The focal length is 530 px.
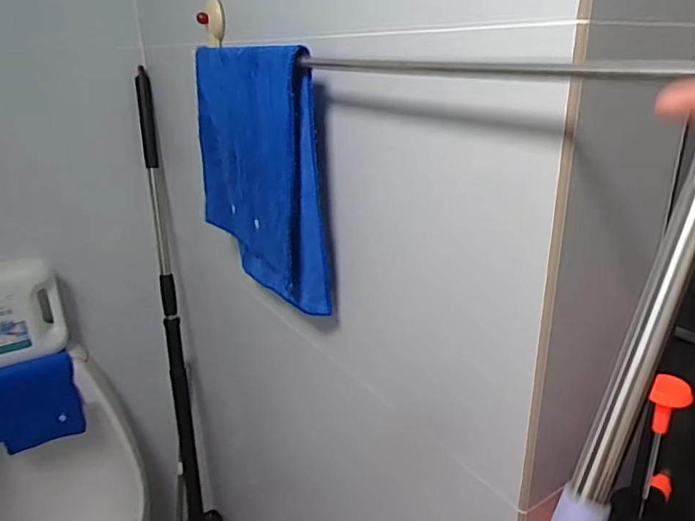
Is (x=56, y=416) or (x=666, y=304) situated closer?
(x=666, y=304)

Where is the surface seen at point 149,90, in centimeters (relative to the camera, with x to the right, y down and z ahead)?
(-36.2, -31.2, 98.8)

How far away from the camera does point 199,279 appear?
1.097m

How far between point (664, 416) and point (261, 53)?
48.7 centimetres

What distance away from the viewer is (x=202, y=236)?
1085 mm

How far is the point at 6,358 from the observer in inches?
35.99

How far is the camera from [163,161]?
102.5cm

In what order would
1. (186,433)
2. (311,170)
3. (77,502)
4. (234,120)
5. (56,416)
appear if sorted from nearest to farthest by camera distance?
1. (311,170)
2. (234,120)
3. (56,416)
4. (77,502)
5. (186,433)

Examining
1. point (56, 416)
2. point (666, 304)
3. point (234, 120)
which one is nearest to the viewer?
point (666, 304)

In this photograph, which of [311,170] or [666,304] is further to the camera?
[311,170]

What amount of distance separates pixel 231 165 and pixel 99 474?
75.8 centimetres

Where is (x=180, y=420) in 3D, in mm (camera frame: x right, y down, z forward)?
(-373, 358, 1209)

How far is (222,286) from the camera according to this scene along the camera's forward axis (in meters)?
1.128

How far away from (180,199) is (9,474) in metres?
0.572

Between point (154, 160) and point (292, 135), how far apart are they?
1.929 feet

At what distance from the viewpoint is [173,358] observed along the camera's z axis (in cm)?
112.9

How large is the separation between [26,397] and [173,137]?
1.721 feet

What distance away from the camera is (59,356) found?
0.980m

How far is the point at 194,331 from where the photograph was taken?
114.9 centimetres

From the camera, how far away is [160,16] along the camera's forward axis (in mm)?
996

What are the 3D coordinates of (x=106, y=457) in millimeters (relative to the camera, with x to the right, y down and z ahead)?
(-475, 389, 1071)

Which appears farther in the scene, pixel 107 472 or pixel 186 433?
pixel 186 433
